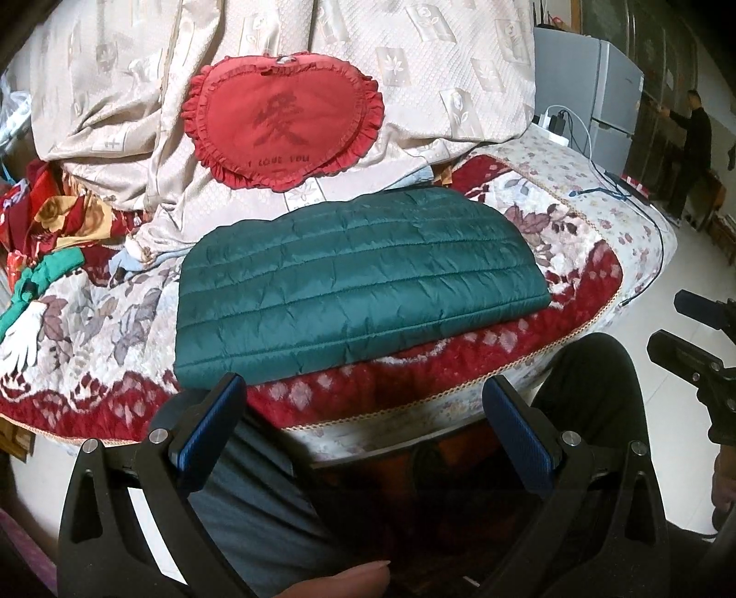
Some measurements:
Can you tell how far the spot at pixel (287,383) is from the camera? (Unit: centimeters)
Roughly 31.0 centimeters from the viewpoint.
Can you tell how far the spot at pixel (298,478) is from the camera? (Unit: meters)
Approximately 0.240 meters.
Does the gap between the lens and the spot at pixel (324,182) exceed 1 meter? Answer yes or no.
no
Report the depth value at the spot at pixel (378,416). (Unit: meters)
Maybe 0.325 meters.
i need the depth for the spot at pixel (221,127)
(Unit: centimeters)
Close to 46.1 centimeters.
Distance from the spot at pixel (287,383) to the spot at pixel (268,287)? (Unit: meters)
It's about 0.114 meters.
